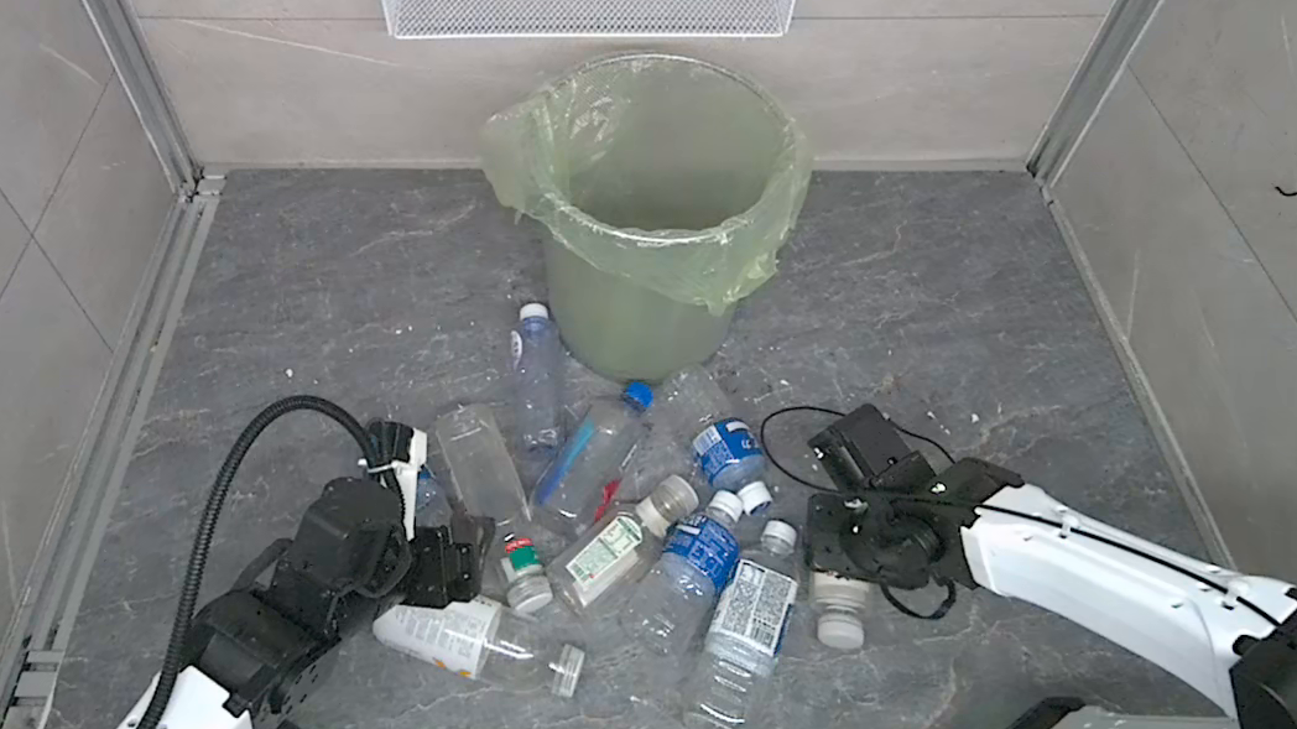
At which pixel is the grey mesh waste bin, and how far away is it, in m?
(630, 327), 0.971 m
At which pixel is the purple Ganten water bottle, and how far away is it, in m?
(537, 357), 1.028 m
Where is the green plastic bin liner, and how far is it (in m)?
(659, 162), 1.015 m
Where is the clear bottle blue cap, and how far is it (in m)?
(598, 441), 0.957 m
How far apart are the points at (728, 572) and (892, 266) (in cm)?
48.0
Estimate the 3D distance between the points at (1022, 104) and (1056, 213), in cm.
16.8
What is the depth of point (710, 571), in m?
0.830
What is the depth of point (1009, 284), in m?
1.115
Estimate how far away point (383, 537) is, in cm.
63.3
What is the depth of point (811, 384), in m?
1.020
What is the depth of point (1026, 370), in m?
1.029
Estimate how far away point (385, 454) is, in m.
0.711
